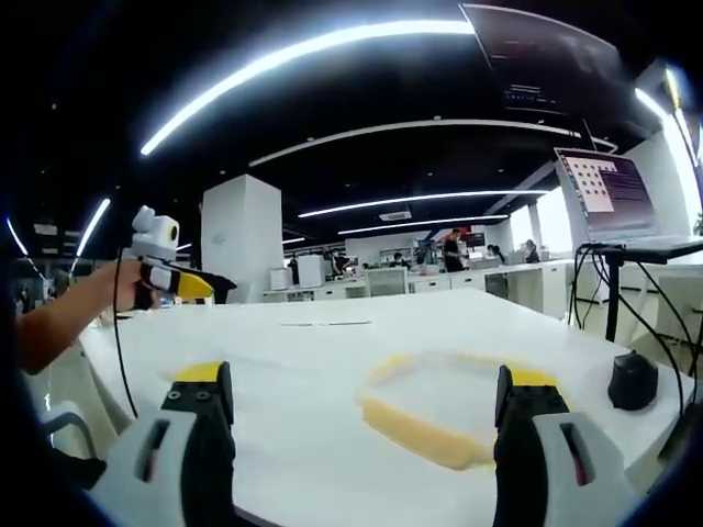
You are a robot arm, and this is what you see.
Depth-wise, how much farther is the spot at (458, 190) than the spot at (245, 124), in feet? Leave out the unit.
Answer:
8
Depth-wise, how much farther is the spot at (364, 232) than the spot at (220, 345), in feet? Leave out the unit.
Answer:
17
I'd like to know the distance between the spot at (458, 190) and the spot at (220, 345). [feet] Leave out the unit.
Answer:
17
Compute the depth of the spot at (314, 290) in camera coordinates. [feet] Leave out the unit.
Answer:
9
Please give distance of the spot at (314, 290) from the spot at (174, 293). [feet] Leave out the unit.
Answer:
9
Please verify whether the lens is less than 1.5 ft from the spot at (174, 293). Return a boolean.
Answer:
True
